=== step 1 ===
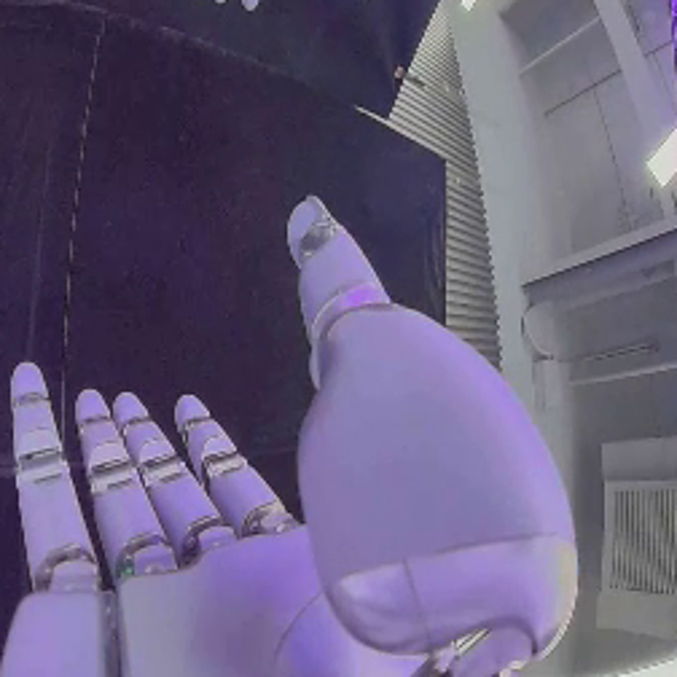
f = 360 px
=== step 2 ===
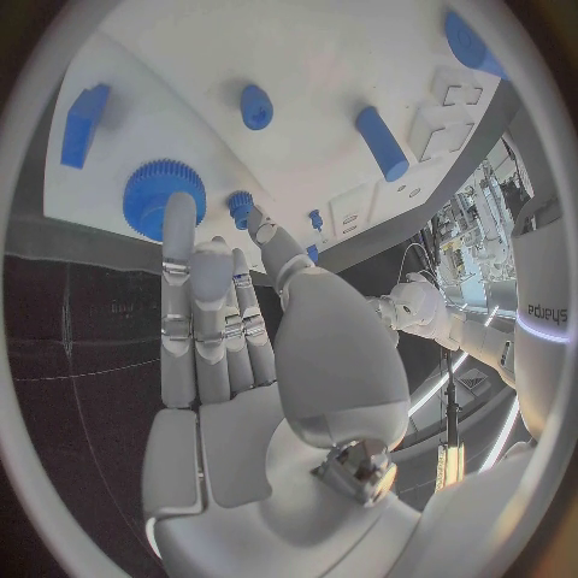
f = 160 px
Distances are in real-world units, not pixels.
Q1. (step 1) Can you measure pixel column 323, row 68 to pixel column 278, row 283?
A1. 0.489m

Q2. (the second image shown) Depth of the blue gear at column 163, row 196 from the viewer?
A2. 0.078m

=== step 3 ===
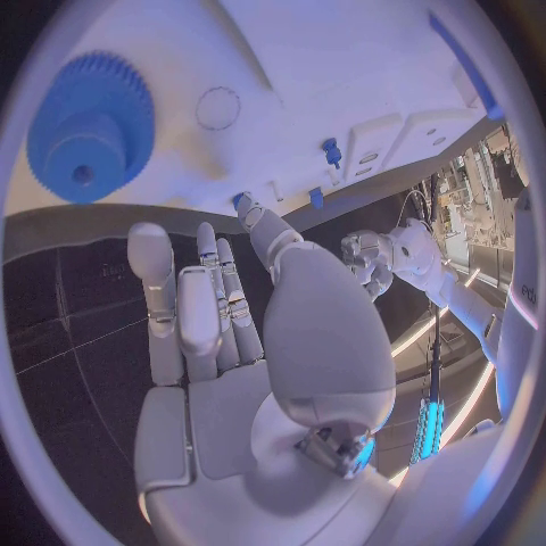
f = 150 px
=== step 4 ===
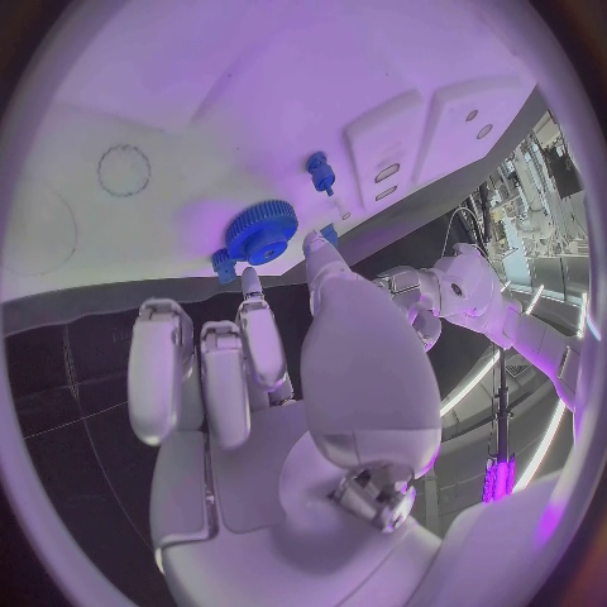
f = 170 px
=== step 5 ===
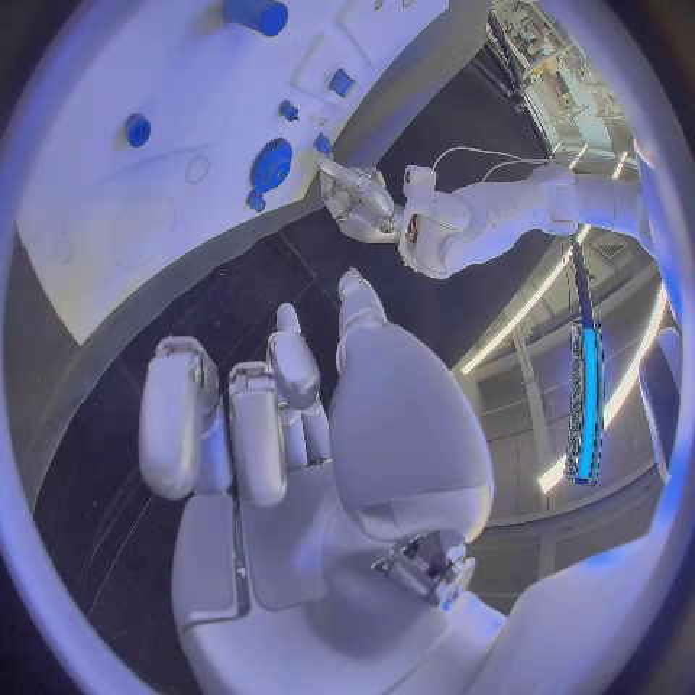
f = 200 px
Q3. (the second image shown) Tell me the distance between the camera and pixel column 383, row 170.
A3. 0.072m

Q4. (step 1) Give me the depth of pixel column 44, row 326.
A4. 0.561m

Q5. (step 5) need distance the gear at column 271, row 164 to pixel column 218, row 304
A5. 0.598m

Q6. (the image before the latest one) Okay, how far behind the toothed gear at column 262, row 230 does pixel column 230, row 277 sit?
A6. 0.027m

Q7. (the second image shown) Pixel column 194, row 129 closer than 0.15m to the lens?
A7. Yes

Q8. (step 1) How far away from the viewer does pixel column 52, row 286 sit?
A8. 0.570m

